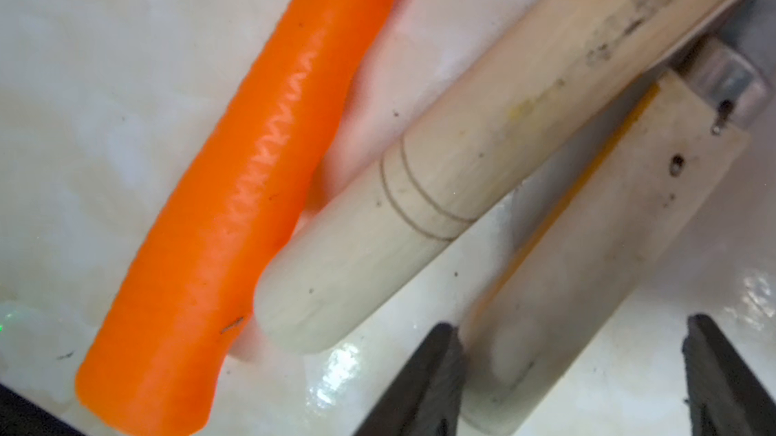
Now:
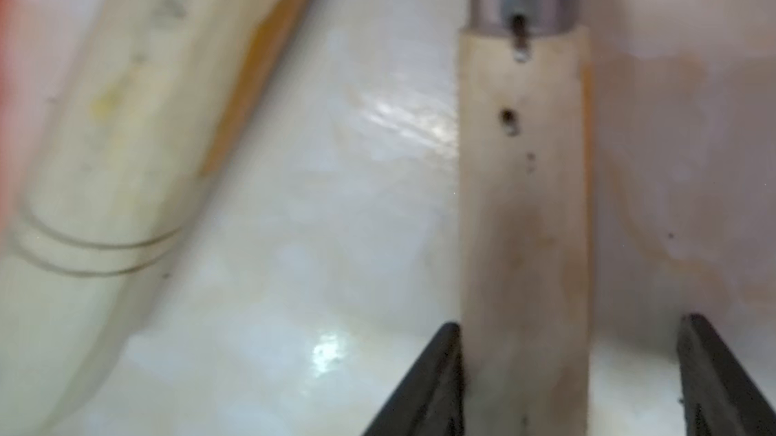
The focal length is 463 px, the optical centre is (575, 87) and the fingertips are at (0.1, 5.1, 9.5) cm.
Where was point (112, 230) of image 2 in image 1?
[467, 206]
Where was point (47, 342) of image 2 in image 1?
[374, 282]
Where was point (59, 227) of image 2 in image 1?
[435, 195]
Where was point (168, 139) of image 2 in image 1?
[541, 148]
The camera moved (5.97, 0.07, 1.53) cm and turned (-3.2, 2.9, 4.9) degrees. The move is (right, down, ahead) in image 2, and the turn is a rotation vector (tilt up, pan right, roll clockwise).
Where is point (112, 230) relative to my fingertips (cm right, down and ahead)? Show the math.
In image 1: (467, 206)
Lens distortion: small
With the camera's turn undone = (467, 206) rotated by (3.2, -2.9, -4.9) degrees = (453, 190)
Disparity in x = 453 − 112 = 341 px
Pixels from centre = 453 − 575 = -122 px
Depth = (focal length × move right − pixels from centre × move ahead) / disparity = (463 × 5.97 − (-122) × 1.53) / 341 = (2764.11 − (-186.66)) / 341 = 2950.77 / 341 = 8.7 cm
Right of the camera ≈ -8.8 cm
Down from the camera ≈ 2.5 cm
From the fingertips = (right, down, depth) − fingertips = (-8.8, 2.5, 8.7) − (0.1, 5.1, 9.5) = (-8.9, -2.6, -0.8) cm
Between the fingers? no
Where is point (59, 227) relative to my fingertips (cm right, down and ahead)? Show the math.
In image 1: (435, 195)
Lens distortion: small
With the camera's turn undone = (435, 195) rotated by (3.2, -2.9, -4.9) degrees = (420, 182)
Disparity in x = 420 − 59 = 361 px
Pixels from centre = 420 − 575 = -155 px
Depth = (focal length × move right − pixels from centre × move ahead) / disparity = (463 × 5.97 − (-155) × 1.53) / 361 = (2764.11 − (-237.15)) / 361 = 3001.26 / 361 = 8.3 cm
Right of the camera = (x − centre x) × depth / focal length = (59 − 575) × 8.3 / 463 = -9.3 cm
Down from the camera = (y − centre y) × depth / focal length = (227 − 87) × 8.3 / 463 = 2.5 cm
From the fingertips = (right, down, depth) − fingertips = (-9.3, 2.5, 8.3) − (0.1, 5.1, 9.5) = (-9.4, -2.6, -1.2) cm
Between the fingers? no
